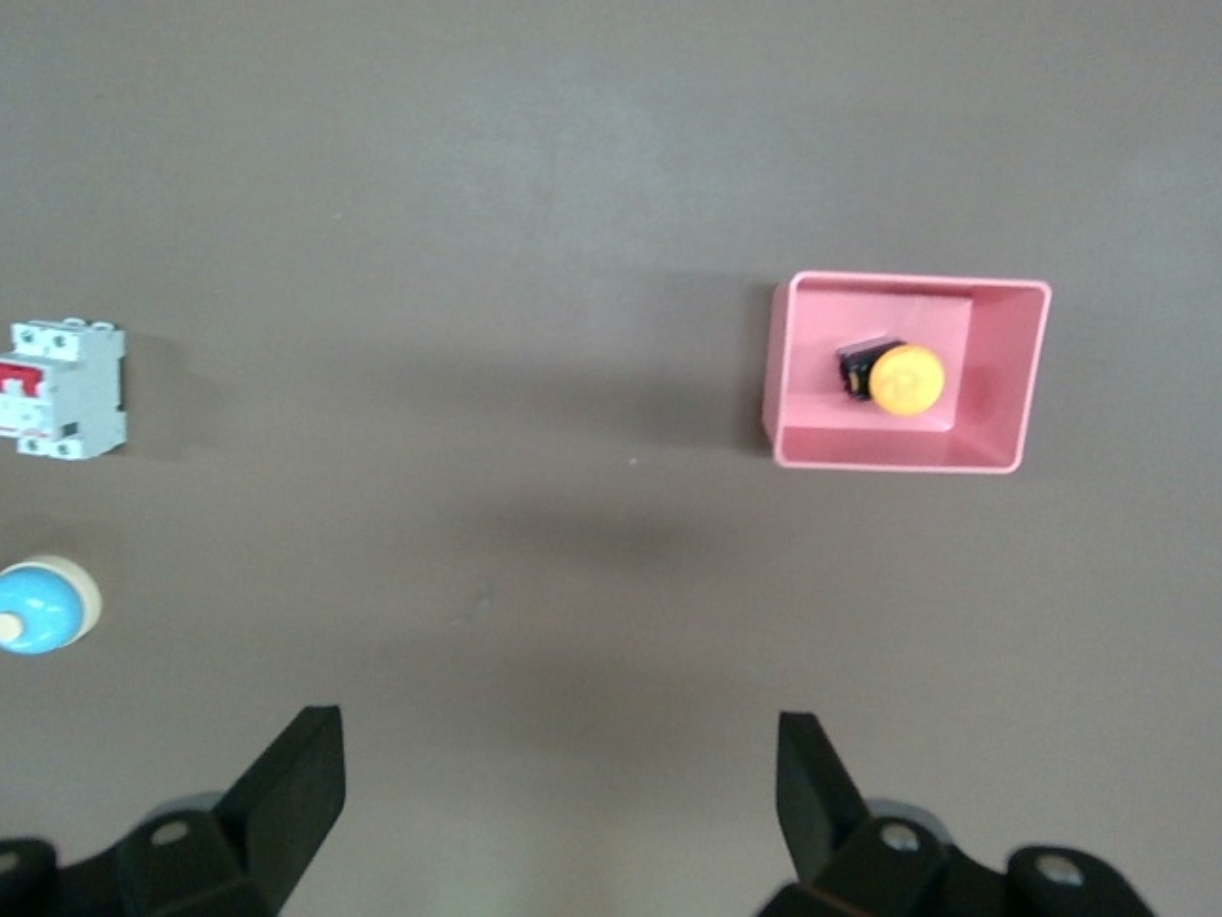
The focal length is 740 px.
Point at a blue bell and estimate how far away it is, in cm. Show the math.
Pixel: (39, 604)
Opposite edges: (51, 556), (51, 652)
Span in the image = 652 - 556 = 96 px
True span: about 6.3 cm
Depth = focal length * true span / span in the image = 740 * 6.3 / 96 = 48.6 cm
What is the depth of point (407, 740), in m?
0.542
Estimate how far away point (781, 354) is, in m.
0.428
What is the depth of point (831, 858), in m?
0.104
